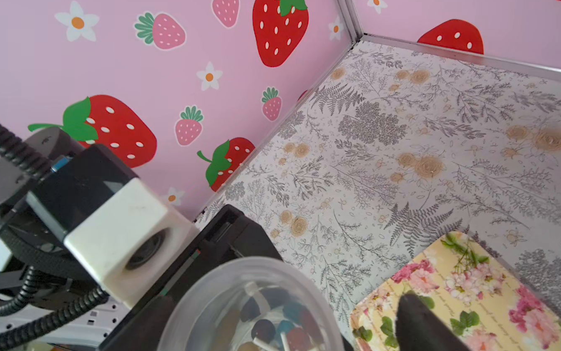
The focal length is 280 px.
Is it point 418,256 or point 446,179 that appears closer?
point 418,256

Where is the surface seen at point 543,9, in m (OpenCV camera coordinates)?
(0.430, -0.252, 0.434)

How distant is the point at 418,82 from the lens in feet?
1.989

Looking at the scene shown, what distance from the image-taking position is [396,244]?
0.468m

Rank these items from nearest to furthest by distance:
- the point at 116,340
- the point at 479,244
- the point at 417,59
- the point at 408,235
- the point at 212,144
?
the point at 116,340 → the point at 479,244 → the point at 408,235 → the point at 417,59 → the point at 212,144

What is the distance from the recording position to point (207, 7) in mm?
590

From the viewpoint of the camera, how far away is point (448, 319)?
38.5 cm

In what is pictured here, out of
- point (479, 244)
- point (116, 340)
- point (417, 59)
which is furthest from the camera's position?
point (417, 59)

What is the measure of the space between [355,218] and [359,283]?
0.107m

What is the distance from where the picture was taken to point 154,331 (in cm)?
9.3

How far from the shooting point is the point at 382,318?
42.6 centimetres

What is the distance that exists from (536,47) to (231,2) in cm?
60.5

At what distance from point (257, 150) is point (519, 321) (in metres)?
0.630

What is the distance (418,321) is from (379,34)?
82.6cm

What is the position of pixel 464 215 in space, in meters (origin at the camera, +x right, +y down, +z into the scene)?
(0.286, 0.057, 0.438)

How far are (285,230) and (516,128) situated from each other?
0.442 metres

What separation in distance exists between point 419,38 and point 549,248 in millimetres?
502

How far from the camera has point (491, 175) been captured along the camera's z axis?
1.459 ft

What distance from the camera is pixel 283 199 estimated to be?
634 millimetres

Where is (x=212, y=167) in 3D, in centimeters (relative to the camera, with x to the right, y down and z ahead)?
(-18.8, -2.2, 78.3)

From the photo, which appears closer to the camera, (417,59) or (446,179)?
(446,179)

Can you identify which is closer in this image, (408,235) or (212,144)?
(408,235)

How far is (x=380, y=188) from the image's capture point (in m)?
0.530
